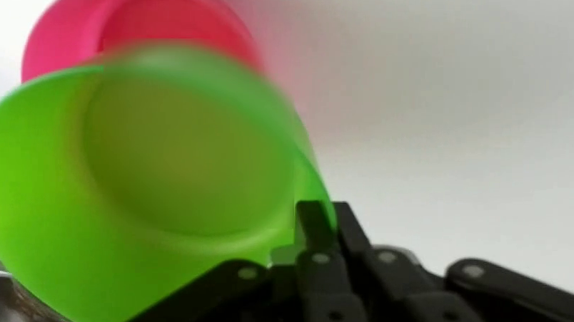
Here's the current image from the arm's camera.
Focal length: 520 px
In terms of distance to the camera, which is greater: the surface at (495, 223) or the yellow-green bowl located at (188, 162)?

The surface at (495, 223).

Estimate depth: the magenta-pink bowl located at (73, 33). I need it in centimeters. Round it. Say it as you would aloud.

Twenty-five centimetres.

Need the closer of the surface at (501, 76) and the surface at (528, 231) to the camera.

The surface at (501, 76).

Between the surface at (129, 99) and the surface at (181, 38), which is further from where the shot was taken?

The surface at (181, 38).

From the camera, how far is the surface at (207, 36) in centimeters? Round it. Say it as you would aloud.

Twenty-six centimetres.

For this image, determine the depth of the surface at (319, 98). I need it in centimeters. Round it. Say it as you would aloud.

Twenty-seven centimetres.

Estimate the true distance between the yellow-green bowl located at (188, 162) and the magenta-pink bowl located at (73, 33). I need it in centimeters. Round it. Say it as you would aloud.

Ten centimetres.

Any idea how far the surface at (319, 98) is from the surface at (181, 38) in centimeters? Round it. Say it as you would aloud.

Eight centimetres.

